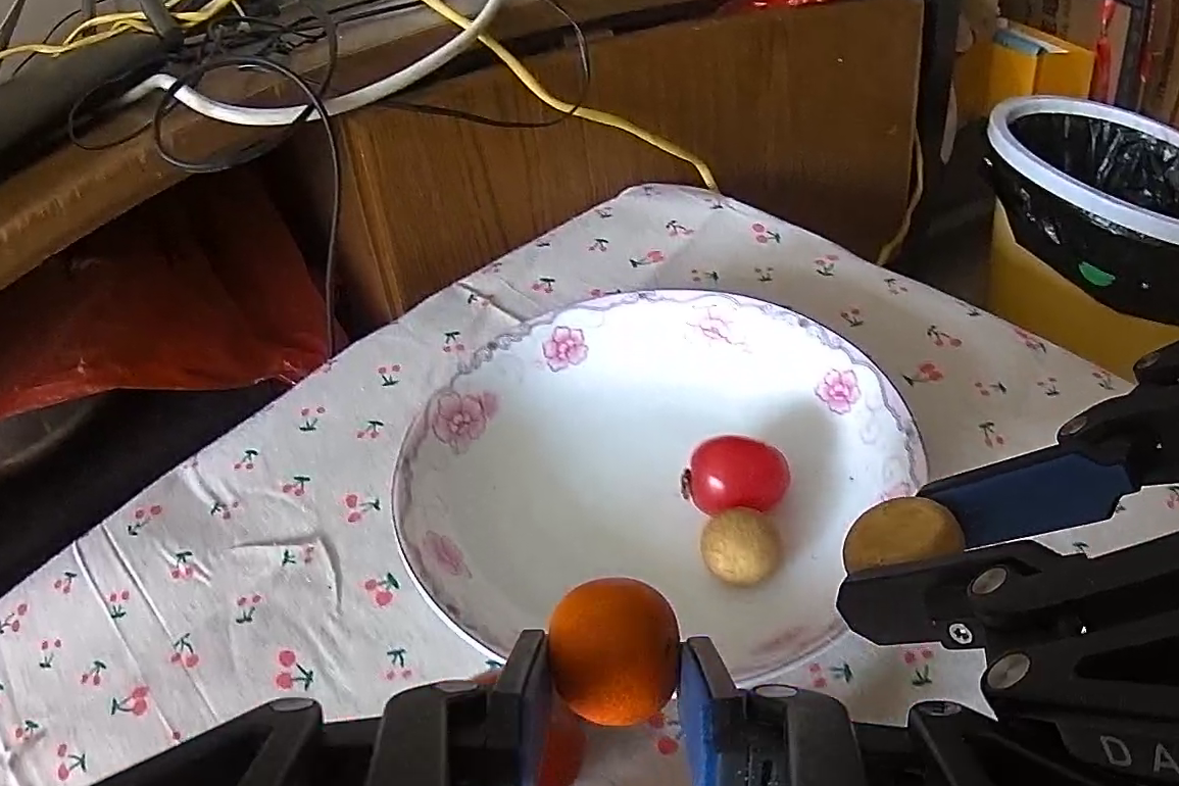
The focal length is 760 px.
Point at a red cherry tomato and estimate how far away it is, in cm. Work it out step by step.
Location: (732, 469)
Edges: (683, 477), (789, 471)
Apparent size = sqrt((789 - 683)**2 + (477 - 471)**2) = 106 px
True size ~ 3.6 cm
Depth = focal length * true size / apparent size = 760 * 3.6 / 106 = 25.8 cm
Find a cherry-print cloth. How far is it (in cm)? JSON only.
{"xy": [250, 579], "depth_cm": 26.8}
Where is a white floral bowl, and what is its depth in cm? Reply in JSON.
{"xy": [539, 469], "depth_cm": 28.9}
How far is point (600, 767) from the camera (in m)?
0.22
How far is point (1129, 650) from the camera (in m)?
0.08
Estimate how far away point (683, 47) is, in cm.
39.0
